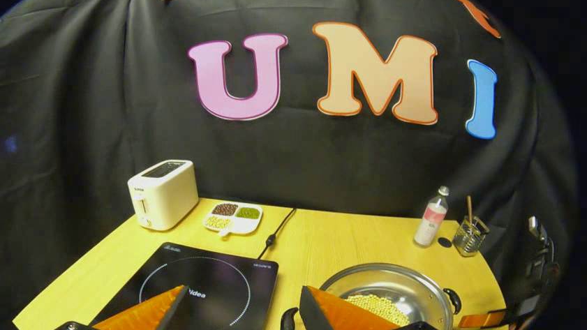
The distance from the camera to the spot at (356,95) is 21.5 in.
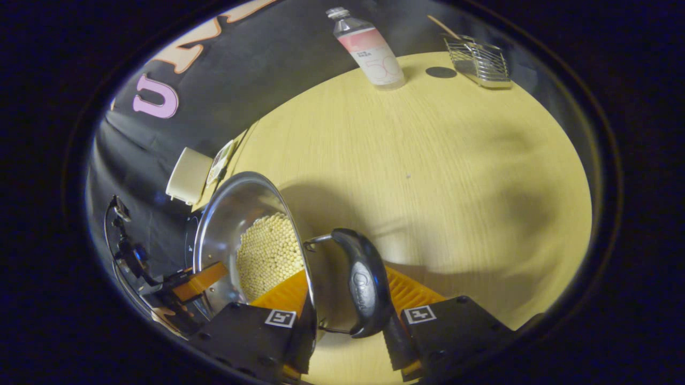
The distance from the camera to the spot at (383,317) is 2.7 in.
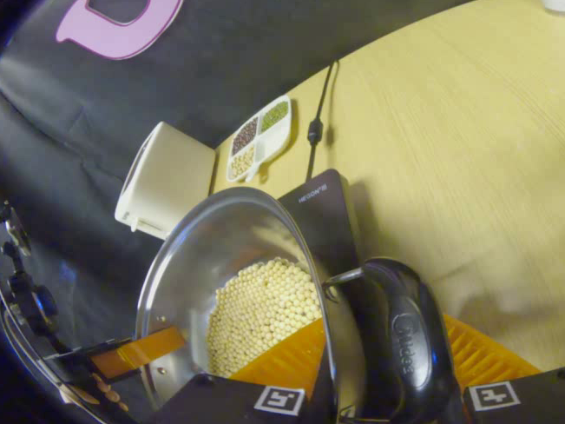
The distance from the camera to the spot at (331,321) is 4.5 in.
